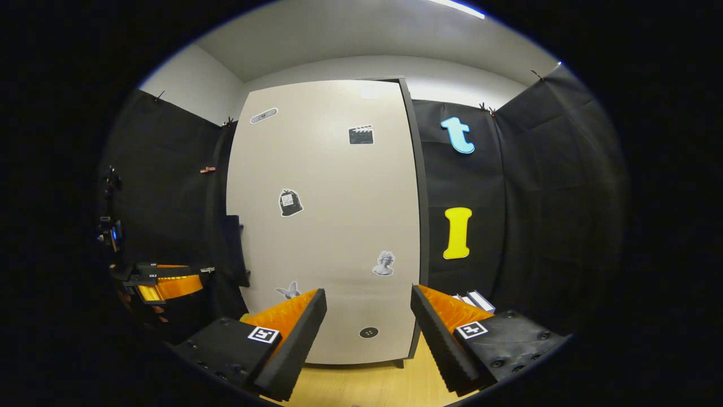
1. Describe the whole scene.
A wide, round fisheye view shows a large pale panel with several black-and-white stickers on it, standing on a light wooden floor. Black cloth hangs on both sides, with a blue letter t and a yellow letter-like shape on the right. The gripper's two dark jaws with orange parts reach in from the bottom.
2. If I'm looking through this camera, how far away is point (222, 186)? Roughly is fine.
32 inches.
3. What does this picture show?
It shows a robot gripper facing a pale, sticker-decorated panel with black curtains on either side.
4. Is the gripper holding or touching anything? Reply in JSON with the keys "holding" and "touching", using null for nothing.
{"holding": null, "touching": null}
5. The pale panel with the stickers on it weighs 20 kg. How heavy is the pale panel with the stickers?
20 kg
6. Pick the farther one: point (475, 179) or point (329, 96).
Point (475, 179).
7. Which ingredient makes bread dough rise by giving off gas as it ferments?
Yeast
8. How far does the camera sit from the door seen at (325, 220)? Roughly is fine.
11 inches.
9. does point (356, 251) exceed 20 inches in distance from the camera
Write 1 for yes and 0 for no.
0
